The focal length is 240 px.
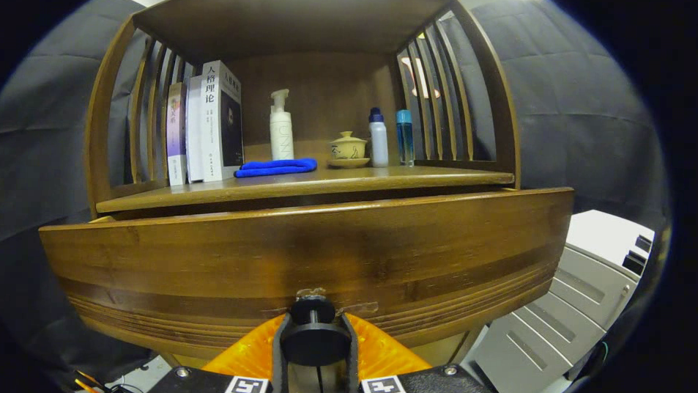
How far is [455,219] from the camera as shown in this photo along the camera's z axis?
151 mm

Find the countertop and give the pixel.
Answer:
[309, 182]

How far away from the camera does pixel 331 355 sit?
0.100m

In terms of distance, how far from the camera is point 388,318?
15.5cm

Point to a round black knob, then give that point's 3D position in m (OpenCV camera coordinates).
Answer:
[315, 336], at (-0.015, 0.079, 0.100)

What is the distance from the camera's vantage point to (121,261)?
11.2 cm

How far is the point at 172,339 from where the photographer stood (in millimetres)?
124

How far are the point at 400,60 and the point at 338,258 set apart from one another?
2.010ft

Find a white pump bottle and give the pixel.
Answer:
(280, 127)

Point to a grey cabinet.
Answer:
(573, 310)

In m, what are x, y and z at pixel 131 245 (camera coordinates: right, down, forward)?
(-0.151, 0.036, 0.113)

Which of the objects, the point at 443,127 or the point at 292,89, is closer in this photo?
the point at 443,127

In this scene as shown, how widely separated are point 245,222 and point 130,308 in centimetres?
15.7

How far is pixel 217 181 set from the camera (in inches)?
13.90

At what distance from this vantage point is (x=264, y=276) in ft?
0.439

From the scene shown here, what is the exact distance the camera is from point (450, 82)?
1.231ft

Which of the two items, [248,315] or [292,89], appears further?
[292,89]

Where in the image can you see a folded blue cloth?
(276,167)

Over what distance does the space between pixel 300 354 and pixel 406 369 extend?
0.190ft

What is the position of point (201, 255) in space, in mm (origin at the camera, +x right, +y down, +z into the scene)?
(-91, 41, 124)

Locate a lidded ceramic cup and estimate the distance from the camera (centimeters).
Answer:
(348, 149), 45.1 centimeters

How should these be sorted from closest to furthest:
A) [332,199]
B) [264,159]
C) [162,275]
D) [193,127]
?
[162,275] → [332,199] → [193,127] → [264,159]

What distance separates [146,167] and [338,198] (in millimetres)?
340
